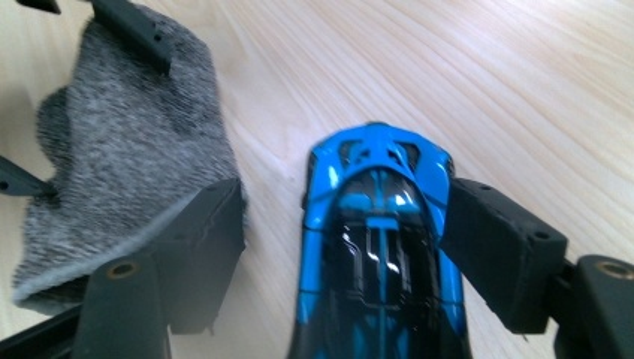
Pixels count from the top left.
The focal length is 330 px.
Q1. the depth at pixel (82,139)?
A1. ~12.6 centimetres.

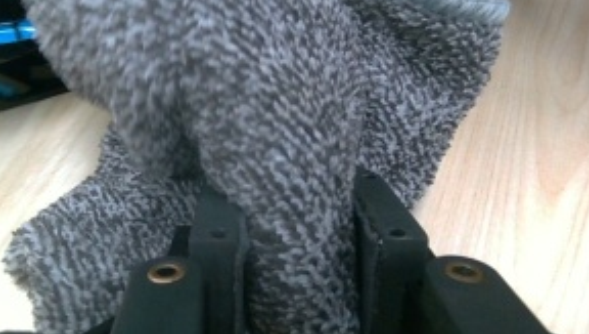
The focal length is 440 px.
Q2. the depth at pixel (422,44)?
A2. ~9.6 centimetres.

